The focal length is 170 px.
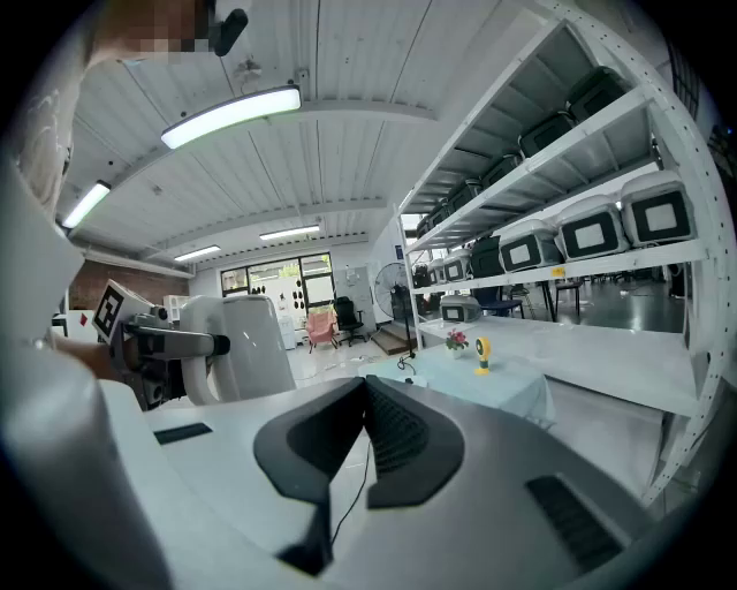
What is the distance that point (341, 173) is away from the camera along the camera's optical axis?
241.6 centimetres

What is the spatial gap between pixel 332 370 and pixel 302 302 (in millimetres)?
2659

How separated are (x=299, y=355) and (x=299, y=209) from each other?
3139 mm

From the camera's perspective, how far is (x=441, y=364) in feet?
2.632

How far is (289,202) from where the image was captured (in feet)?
9.423

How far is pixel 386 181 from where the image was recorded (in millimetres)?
2778

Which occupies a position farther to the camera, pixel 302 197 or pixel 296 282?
pixel 296 282

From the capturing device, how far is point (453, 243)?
176.4cm

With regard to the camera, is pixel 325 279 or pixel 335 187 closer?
pixel 335 187

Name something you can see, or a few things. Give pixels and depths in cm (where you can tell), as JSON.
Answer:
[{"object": "windows", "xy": [275, 277]}, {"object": "white ribbed ceiling", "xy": [346, 161], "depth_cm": 217.1}]

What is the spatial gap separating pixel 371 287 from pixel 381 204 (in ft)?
7.423

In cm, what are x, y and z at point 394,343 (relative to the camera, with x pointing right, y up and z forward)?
(49.1, -95.9, 313.7)

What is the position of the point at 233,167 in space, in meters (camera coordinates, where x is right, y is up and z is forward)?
(-1.813, 1.681, 1.682)

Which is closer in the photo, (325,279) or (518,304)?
(518,304)

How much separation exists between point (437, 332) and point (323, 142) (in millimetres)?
2528

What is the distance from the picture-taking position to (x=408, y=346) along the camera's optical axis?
9.214 ft

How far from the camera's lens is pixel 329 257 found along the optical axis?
494.7cm

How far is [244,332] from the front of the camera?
9.42 inches
